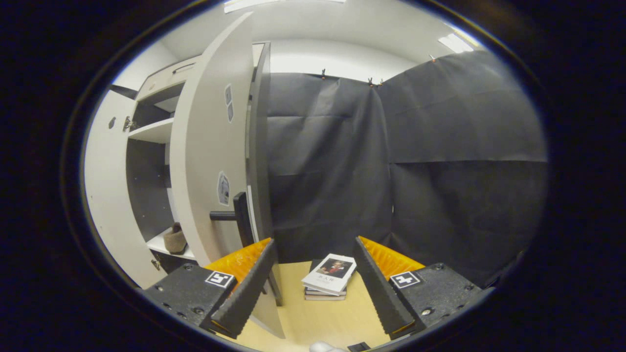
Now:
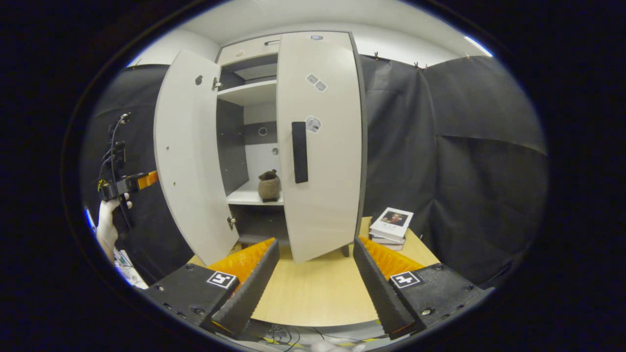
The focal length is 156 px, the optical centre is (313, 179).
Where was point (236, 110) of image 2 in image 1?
[155, 149]
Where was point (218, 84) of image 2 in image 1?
[130, 123]
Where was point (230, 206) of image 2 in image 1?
[151, 251]
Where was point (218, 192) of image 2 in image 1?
[137, 237]
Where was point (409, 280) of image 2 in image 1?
on the gripper
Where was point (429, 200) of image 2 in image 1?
[385, 235]
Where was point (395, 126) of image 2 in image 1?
[338, 157]
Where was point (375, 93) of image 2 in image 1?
[314, 120]
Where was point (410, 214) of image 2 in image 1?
[355, 262]
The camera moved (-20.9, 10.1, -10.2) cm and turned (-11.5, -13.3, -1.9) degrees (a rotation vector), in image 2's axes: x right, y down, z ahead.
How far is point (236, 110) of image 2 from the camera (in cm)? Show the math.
Same point in image 1: (155, 149)
Lens distortion: too large to triangulate
Estimated depth ≈ 58.6 cm
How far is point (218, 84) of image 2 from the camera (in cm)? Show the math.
Same point in image 1: (130, 123)
Lens distortion: too large to triangulate
Estimated depth ≈ 36.8 cm
